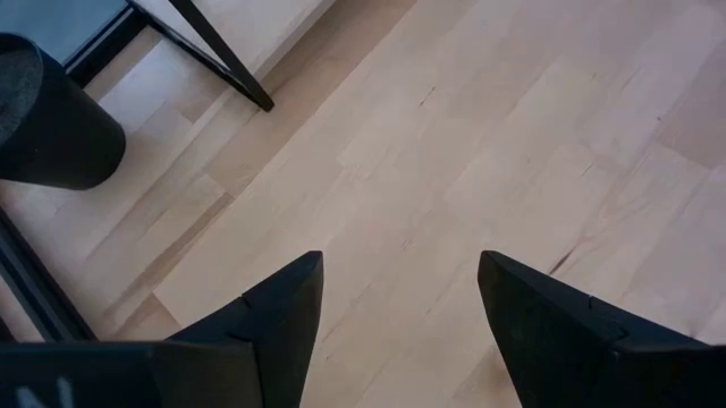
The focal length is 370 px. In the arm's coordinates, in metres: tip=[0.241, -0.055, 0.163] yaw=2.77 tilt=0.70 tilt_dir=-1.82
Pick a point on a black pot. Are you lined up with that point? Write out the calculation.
Black pot: at (61, 136)
Where the gripper would land, going straight down: (406, 312)
Gap right in the image ≈ -0.274 m
Gap up in the image ≈ 0.137 m
Image right, in the arm's axes = (cos(yaw), sin(yaw)) = (cos(2.77), sin(2.77)) = (-0.932, 0.363)
Image up, in the arm's axes = (-sin(yaw), cos(yaw)) = (-0.363, -0.932)
Move = gap right · image right + gap up · image up = -0.274 · (-0.932, 0.363) + 0.137 · (-0.363, -0.932) = (0.206, -0.227) m
Target = tip + move = (0.241, -0.055) + (0.206, -0.227) = (0.447, -0.282) m
Distance to move = √(0.206² + (-0.227)²) = 0.307 m
Lined up (within 0.02 m)? 0.307 ≥ 0.02, so no
